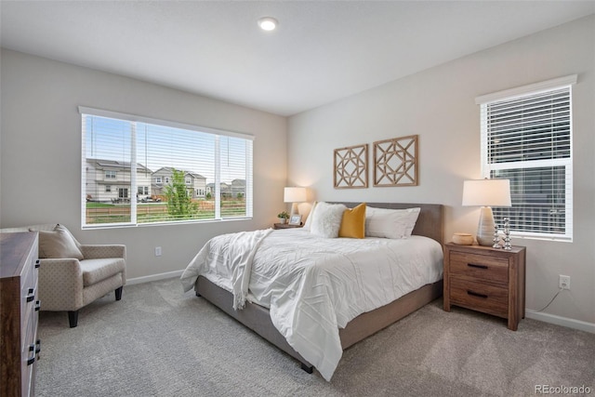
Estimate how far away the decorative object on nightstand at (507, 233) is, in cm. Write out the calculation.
Endpoints: (507, 217), (507, 250)
Physical size: about 30.0 cm
Size in the image = 250 - 217 = 33 px
Focal length: about 290 px
Depth = focal length * physical size / size in the image = 290 * 30.0 / 33 = 263.6 cm
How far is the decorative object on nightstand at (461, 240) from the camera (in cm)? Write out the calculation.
Endpoints: (452, 238), (474, 239)
Physical size: about 21.2 cm
Size in the image = sqrt((474 - 452)^2 + (239 - 238)^2) = 22 px
Depth = focal length * physical size / size in the image = 290 * 21.2 / 22 = 279.5 cm
